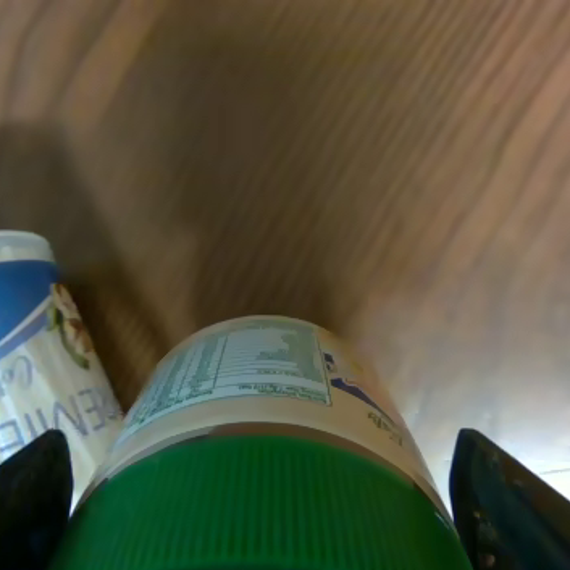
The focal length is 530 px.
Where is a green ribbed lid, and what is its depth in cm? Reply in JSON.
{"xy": [239, 507], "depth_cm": 6.2}
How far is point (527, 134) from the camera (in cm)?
15.2
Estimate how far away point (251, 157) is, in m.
0.174
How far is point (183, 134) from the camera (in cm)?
17.9
